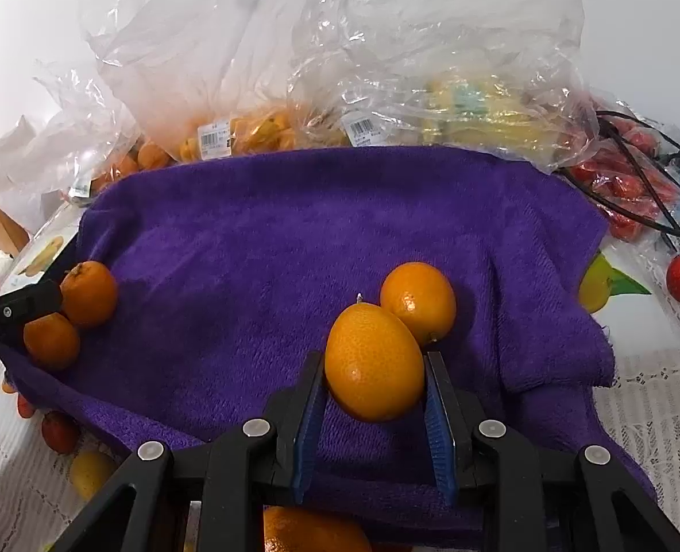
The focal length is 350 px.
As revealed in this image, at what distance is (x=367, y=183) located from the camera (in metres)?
0.232

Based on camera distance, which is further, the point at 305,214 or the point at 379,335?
the point at 305,214

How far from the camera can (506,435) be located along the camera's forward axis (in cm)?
7.0

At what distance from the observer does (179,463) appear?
69mm

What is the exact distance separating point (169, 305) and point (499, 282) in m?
0.188

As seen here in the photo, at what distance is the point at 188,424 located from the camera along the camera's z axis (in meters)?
0.142

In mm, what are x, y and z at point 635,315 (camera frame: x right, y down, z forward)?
(151, 21, 134)

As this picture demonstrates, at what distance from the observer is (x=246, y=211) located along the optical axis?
10.16 inches

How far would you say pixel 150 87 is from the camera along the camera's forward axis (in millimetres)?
231

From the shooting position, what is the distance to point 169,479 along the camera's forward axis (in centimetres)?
6.2

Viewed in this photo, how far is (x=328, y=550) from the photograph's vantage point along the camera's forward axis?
0.078 m

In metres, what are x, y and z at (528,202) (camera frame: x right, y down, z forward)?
(0.099, -0.040, 0.166)

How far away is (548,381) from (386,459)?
0.064 m

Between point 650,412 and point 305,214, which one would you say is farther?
point 305,214

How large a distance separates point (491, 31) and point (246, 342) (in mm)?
210

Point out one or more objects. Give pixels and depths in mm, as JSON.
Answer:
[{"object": "orange fruit", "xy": [374, 362], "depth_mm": 99}]

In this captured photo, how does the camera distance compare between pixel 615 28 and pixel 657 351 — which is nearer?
pixel 657 351

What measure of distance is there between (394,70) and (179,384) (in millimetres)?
227
